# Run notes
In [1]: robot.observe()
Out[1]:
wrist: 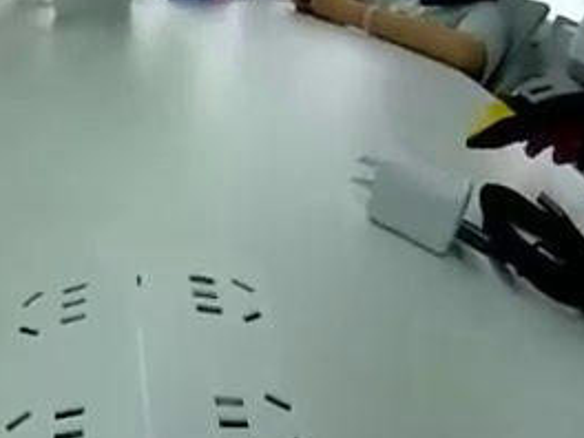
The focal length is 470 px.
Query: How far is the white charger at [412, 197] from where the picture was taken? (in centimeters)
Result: Looking through the camera, the white charger at [412, 197] is about 22.9 cm away.
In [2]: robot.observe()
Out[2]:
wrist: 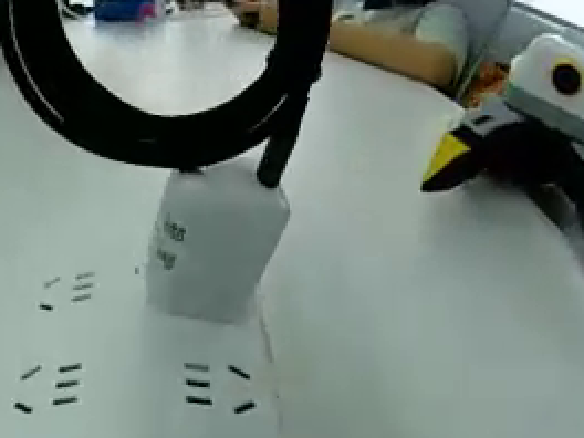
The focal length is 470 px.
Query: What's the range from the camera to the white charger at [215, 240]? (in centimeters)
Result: Along the camera's viewing axis, the white charger at [215, 240] is 13.9 cm out.
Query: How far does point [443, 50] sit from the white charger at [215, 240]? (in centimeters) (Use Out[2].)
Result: The Euclidean distance from the white charger at [215, 240] to point [443, 50] measures 65.6 cm.
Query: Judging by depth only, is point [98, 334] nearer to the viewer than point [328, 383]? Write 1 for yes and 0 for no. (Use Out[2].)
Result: 1
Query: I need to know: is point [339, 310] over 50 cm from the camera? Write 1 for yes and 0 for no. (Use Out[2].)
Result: 0
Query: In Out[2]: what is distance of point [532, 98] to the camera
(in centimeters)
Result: From the lens, point [532, 98] is about 29.8 cm away.
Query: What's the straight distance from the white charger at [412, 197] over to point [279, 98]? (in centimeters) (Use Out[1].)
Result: The direct distance between the white charger at [412, 197] and point [279, 98] works out to 20.0 cm.
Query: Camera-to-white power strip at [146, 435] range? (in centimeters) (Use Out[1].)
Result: The range from the camera to the white power strip at [146, 435] is 9.3 cm.
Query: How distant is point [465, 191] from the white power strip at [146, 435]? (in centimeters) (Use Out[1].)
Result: Going straight from the white power strip at [146, 435] to point [465, 191] covers 18.8 cm.
